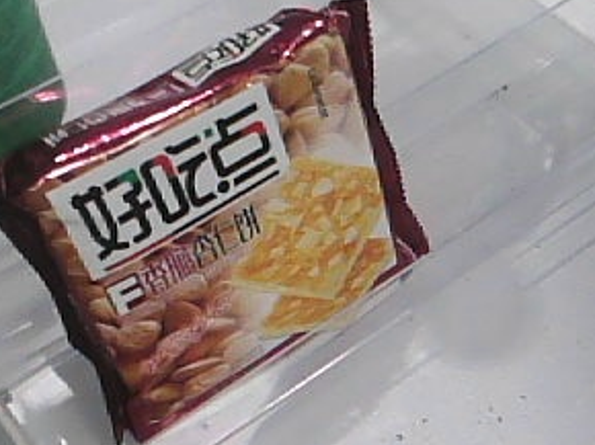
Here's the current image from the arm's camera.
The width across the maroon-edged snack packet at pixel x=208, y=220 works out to 135 mm.
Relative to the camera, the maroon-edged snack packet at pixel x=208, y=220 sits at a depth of 342 mm.
